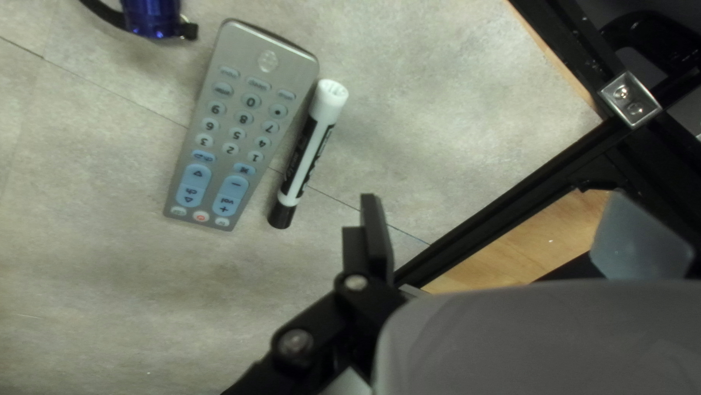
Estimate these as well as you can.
1. Estimate how far from the lens the grey remote is.
Close to 21 cm.
2. Tell me the distance from the viewpoint to the capped marker.
Approximately 24 cm.
3. For a two-finger grasp, how wide is the grey remote?
5 cm or so.
